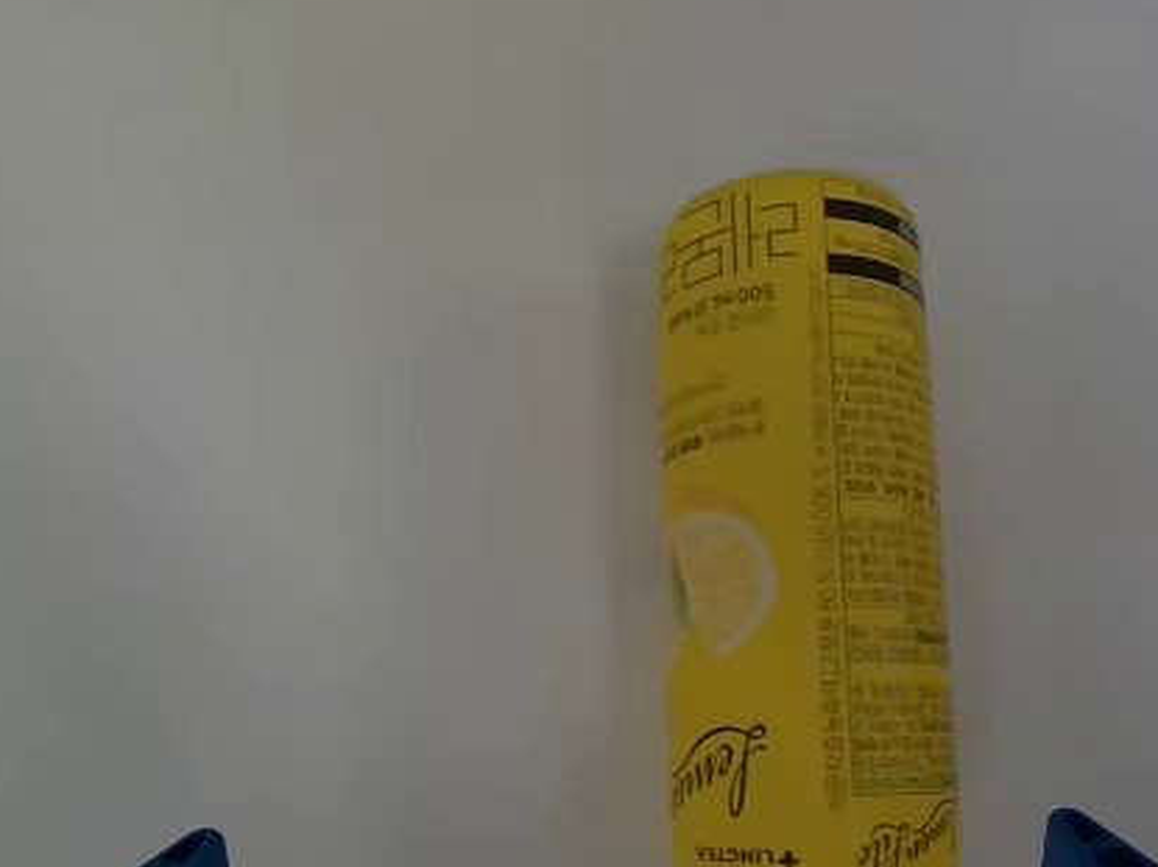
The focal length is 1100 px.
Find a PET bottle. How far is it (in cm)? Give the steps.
Pixel: (802, 592)
Edges: (675, 662), (948, 651)
Size in the image = √((948 - 675)² + (662 - 651)²) = 273 px
True size ≈ 5.9 cm
Distance from the camera = focal length · true size / size in the image = 1100 · 5.9 / 273 = 23.8 cm
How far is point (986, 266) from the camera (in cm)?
31.0
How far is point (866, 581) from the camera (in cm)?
22.6
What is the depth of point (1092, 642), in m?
0.29
